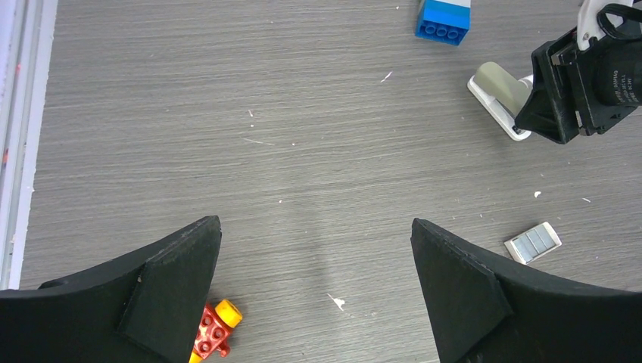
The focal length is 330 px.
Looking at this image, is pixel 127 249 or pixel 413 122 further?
pixel 413 122

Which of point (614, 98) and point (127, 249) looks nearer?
point (614, 98)

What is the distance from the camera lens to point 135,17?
1.420 feet

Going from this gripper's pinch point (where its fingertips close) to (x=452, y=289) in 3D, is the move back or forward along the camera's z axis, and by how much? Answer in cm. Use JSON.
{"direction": "back", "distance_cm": 4.7}

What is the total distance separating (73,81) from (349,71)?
0.346 meters

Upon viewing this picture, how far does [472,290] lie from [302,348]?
0.284 metres

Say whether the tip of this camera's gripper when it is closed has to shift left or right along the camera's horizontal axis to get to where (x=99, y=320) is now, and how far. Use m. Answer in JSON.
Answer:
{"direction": "left", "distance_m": 0.043}

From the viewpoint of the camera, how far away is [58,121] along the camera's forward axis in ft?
1.253

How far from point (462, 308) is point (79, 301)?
0.095 m

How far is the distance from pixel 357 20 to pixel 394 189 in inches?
9.83

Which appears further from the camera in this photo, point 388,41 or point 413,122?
point 388,41

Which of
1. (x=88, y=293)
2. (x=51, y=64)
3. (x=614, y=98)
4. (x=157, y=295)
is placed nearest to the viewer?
(x=88, y=293)

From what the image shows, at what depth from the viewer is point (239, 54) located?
42.8 centimetres

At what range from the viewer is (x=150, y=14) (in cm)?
43.6

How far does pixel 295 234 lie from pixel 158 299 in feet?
0.898

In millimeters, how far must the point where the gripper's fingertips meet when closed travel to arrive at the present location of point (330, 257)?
220

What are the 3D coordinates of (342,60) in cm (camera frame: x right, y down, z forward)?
(2.9, -16.3, 43.7)

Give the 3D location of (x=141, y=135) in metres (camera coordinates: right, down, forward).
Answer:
(-0.213, -0.055, 0.384)

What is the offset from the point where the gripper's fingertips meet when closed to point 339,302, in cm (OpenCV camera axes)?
(2.3, 11.0, 19.7)

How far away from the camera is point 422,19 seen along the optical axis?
0.434 metres

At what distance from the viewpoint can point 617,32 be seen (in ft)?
0.890

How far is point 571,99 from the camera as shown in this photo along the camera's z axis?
306 mm

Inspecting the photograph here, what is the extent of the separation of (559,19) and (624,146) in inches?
8.36

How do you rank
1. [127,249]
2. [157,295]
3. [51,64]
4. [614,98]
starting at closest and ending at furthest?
1. [157,295]
2. [614,98]
3. [127,249]
4. [51,64]

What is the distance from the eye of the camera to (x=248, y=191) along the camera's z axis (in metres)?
0.374

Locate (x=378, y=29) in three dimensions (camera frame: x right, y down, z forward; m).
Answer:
(0.080, -0.215, 0.457)

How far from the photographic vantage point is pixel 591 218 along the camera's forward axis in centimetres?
39.7
